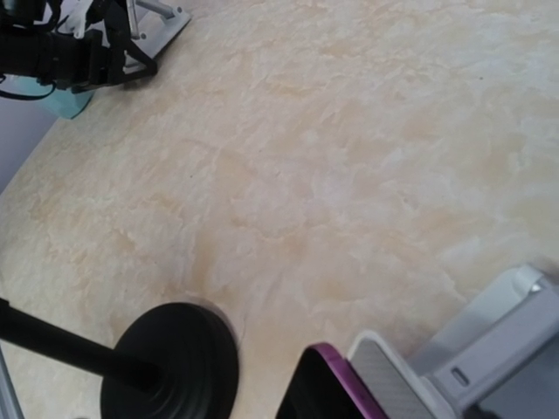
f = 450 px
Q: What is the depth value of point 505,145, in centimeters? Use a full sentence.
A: The camera is separated from point 505,145 by 24.1 cm.
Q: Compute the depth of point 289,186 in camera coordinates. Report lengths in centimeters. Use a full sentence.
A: Measured from the camera, point 289,186 is 31.9 cm away.
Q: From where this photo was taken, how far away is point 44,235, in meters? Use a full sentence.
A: Along the camera's viewing axis, point 44,235 is 0.503 m out.
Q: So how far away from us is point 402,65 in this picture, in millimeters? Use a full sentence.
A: The estimated depth of point 402,65 from the camera is 323 mm.
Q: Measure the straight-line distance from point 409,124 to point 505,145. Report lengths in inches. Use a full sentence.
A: The distance separating point 409,124 and point 505,145 is roughly 2.7 in.
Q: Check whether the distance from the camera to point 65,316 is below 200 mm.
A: No
